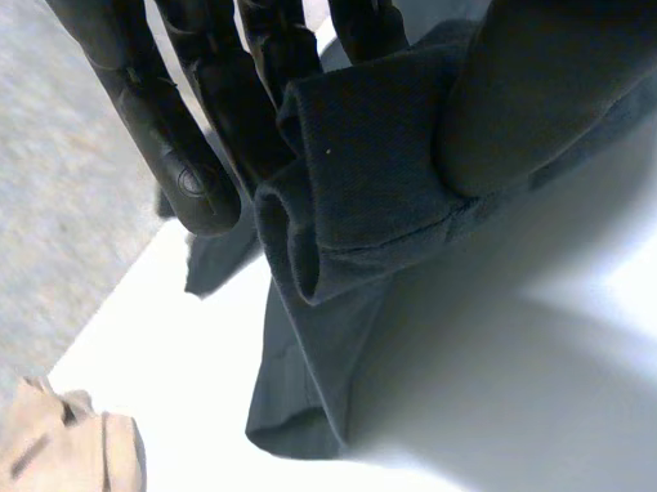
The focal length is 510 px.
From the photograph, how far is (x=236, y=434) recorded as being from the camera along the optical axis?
0.291 meters

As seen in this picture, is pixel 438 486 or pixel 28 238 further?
pixel 28 238

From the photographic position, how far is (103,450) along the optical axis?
35.0 cm

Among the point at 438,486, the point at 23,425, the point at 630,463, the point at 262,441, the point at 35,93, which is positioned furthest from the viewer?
the point at 35,93

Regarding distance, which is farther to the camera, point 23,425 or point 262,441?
point 23,425

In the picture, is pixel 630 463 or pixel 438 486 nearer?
pixel 630 463

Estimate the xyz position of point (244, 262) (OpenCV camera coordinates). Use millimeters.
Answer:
(-69, 13, 422)

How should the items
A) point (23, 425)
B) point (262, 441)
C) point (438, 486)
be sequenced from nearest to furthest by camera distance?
point (438, 486), point (262, 441), point (23, 425)

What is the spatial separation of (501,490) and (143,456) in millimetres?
250

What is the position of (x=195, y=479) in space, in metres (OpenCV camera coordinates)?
(-0.076, 0.133, 0.294)

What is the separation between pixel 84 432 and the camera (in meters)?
0.377

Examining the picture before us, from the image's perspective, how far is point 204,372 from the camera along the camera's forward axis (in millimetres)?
357

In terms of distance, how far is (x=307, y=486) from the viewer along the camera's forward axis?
0.235m

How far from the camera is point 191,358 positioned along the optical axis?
15.10 inches

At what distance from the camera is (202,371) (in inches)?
14.12

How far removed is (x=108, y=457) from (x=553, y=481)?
0.284 m

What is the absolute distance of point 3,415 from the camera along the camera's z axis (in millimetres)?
647

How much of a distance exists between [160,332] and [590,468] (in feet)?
1.225

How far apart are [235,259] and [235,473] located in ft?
0.665

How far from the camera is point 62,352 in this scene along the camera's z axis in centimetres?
66.8

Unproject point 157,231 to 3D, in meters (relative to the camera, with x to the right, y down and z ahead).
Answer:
(-0.232, -0.021, 0.697)

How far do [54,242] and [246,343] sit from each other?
16.51 inches

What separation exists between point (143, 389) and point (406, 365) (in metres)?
0.259
